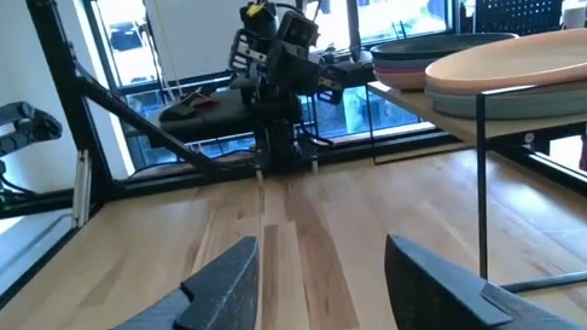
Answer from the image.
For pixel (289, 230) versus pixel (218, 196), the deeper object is pixel (218, 196).
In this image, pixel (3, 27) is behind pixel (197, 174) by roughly 1752 mm.
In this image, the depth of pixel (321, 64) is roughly 608 mm.
